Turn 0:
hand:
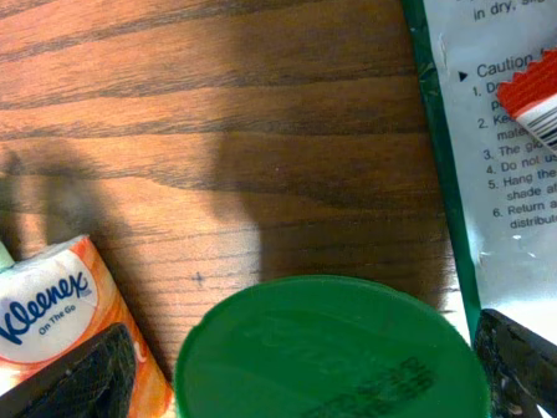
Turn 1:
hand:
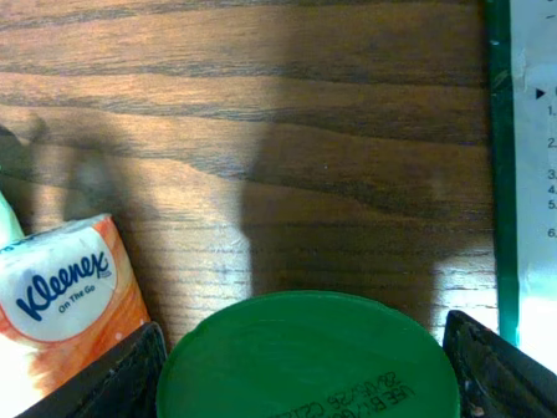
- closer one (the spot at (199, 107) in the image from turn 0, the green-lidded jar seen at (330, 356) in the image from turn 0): the green-lidded jar seen at (330, 356) in the image from turn 0
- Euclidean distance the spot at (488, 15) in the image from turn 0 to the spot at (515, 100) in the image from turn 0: 0.7 inches
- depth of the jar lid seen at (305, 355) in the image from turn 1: 3.3 inches
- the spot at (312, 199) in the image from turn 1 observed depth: 4.5 inches
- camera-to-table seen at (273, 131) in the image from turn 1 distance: 4.4 inches
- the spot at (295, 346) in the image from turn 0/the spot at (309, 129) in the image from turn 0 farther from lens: the spot at (309, 129) in the image from turn 0
